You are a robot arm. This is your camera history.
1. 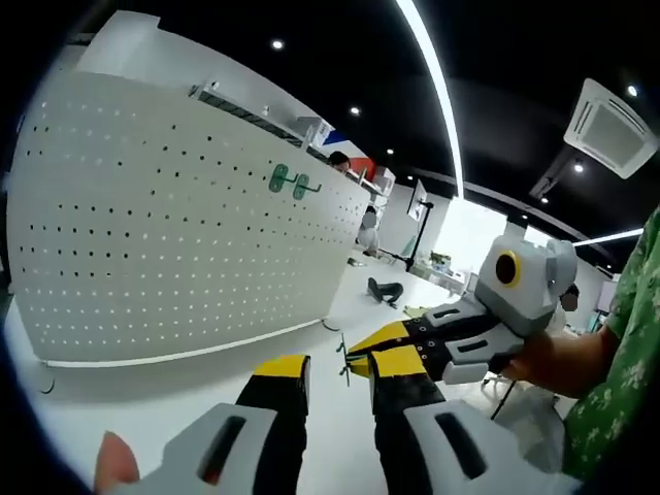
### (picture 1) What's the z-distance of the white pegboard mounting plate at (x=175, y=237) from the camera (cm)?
22.1 cm or so.

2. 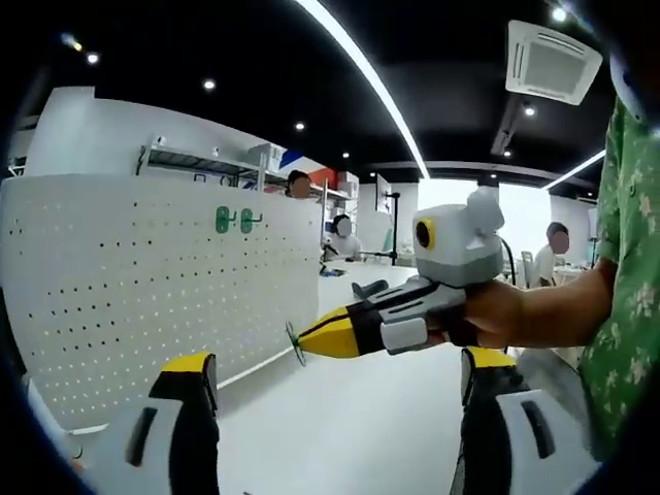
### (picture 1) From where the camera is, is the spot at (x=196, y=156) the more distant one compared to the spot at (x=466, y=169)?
No

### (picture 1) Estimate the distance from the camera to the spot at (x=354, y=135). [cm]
It's 401.6 cm away.

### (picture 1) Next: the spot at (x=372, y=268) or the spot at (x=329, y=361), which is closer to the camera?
Going with the spot at (x=329, y=361).

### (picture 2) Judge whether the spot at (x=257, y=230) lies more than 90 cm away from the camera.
No

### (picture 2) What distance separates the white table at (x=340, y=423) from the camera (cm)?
Estimated at 27.9 cm.

